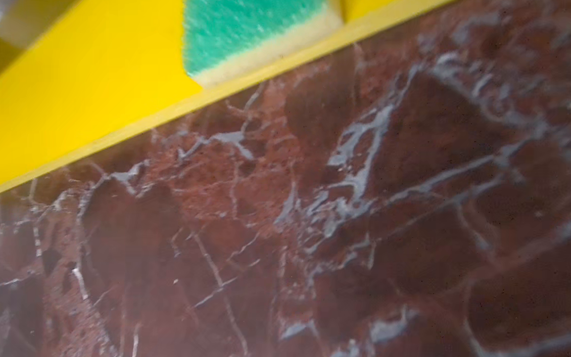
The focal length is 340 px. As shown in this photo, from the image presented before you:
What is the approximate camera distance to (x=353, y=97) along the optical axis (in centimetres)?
16.4

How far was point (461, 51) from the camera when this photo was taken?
0.150 metres

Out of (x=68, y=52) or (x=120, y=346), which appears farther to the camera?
(x=68, y=52)

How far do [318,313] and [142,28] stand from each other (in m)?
0.196

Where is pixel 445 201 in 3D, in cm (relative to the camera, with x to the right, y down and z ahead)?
(5.3, 0.9, 13.9)

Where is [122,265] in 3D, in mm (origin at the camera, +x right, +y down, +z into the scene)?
(-105, 51, 201)

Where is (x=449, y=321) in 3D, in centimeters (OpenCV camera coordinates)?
(5.3, 4.5, 12.8)

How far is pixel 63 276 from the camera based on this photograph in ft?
0.744

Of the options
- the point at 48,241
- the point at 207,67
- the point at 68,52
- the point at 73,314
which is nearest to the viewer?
the point at 207,67

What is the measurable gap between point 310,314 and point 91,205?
6.95 inches

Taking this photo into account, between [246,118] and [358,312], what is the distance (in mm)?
102

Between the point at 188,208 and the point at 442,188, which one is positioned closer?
the point at 442,188

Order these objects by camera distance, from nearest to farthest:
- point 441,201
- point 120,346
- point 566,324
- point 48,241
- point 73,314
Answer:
point 566,324 < point 441,201 < point 120,346 < point 73,314 < point 48,241

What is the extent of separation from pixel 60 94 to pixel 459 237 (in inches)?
11.34

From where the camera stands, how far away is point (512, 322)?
122 mm

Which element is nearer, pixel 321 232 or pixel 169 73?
pixel 321 232

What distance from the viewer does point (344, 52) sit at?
0.171 meters

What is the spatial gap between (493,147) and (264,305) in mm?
99

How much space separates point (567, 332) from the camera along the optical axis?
0.117m

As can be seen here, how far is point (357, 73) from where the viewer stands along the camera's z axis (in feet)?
0.543

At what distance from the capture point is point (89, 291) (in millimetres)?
211

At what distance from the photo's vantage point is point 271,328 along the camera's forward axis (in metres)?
0.151
